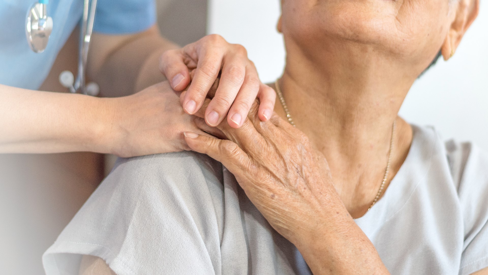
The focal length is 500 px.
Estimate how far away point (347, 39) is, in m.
0.35
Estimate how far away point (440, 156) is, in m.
0.44
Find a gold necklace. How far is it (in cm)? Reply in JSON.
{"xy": [389, 153], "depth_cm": 44.0}
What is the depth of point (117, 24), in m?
0.52
